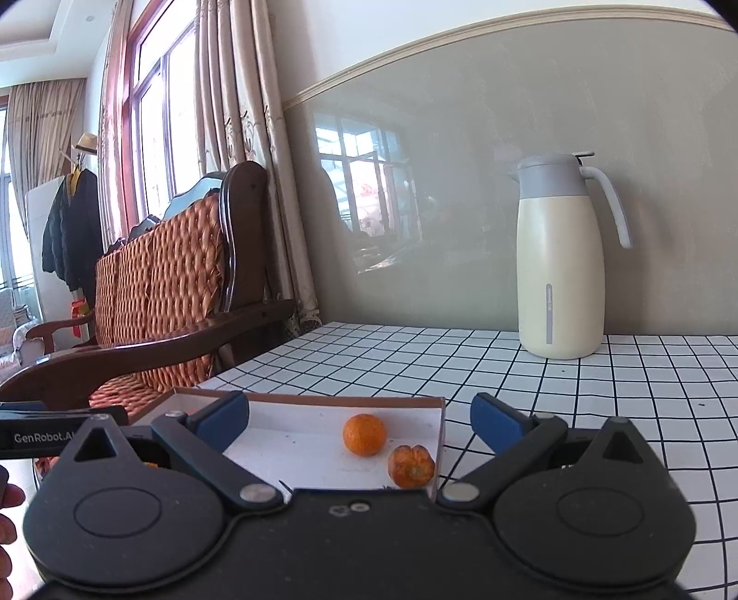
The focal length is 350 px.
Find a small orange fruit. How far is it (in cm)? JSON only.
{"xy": [365, 434], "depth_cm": 29.3}
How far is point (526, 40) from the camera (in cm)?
40.9
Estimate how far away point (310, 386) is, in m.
0.47
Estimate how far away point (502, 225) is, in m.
0.55
